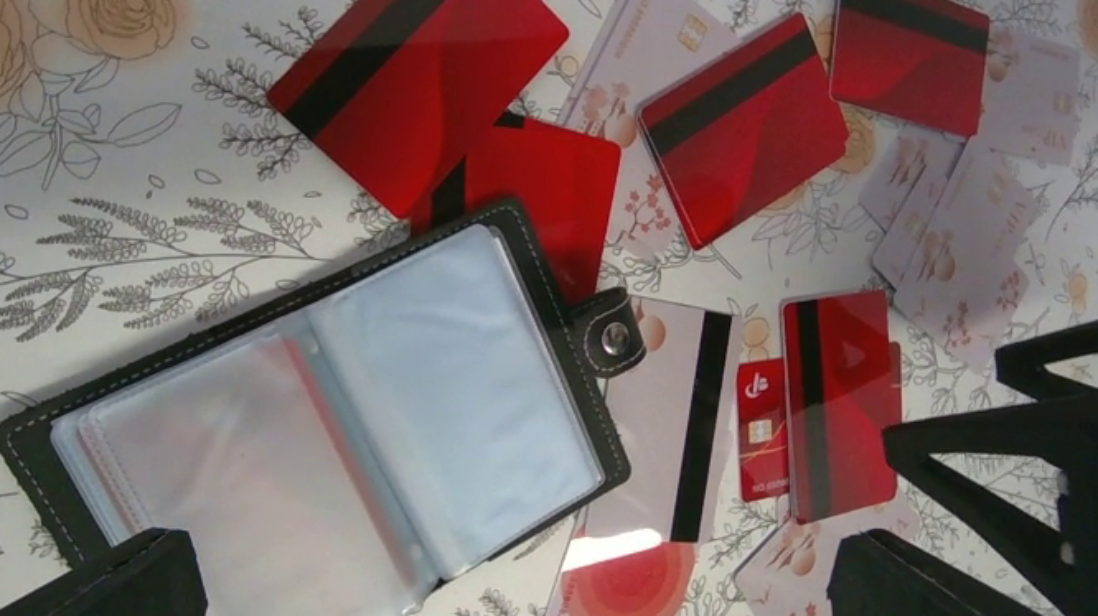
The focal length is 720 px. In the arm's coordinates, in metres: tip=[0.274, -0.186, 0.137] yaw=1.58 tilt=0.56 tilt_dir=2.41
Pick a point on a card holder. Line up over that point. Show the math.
Card holder: pixel (360, 435)
Where the gripper would land: (360, 419)
Gap right in the picture ≈ 0.000 m
Gap up in the picture ≈ -0.005 m
Picture right, in the arm's axes = (cos(yaw), sin(yaw)) = (cos(1.58), sin(1.58)) = (-0.009, 1.000)
Picture up, in the arm's axes = (-sin(yaw), cos(yaw)) = (-1.000, -0.009)
Move = gap right * picture right + gap up * picture up = 0.000 * (-0.009, 1.000) + (-0.005) * (-1.000, -0.009) = (0.005, 0.000) m
Target = tip + move = (0.274, -0.186) + (0.005, 0.000) = (0.279, -0.186) m
Length of the move = sqrt(0.005^2 + 0.000^2) = 0.005 m
Lined up before the move (within 0.02 m)? 0.005 < 0.02, so yes
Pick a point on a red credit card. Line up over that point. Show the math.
Red credit card: pixel (417, 66)
Where the gripper would land: (360, 419)
Gap right in the picture ≈ 0.021 m
Gap up in the picture ≈ 0.105 m
Picture right, in the arm's axes = (cos(yaw), sin(yaw)) = (cos(1.58), sin(1.58)) = (-0.009, 1.000)
Picture up, in the arm's axes = (-sin(yaw), cos(yaw)) = (-1.000, -0.009)
Move = gap right * picture right + gap up * picture up = 0.021 * (-0.009, 1.000) + 0.105 * (-1.000, -0.009) = (-0.105, 0.020) m
Target = tip + move = (0.274, -0.186) + (-0.105, 0.020) = (0.169, -0.166) m
Length of the move = sqrt((-0.105)^2 + 0.020^2) = 0.107 m
Lined up before the move (within 0.02 m)? 0.107 >= 0.02, so no
